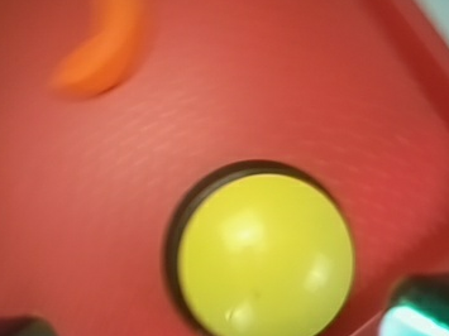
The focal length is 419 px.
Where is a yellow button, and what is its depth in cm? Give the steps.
Pixel: (266, 260)
Opposite edges: (166, 257), (354, 257)
Size in the image = 354 - 166 = 188 px
Physical size: about 7.8 cm
Distance from the camera = focal length * physical size / size in the image = 419 * 7.8 / 188 = 17.4 cm
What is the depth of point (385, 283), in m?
0.20
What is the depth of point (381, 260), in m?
0.20
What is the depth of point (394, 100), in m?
0.21
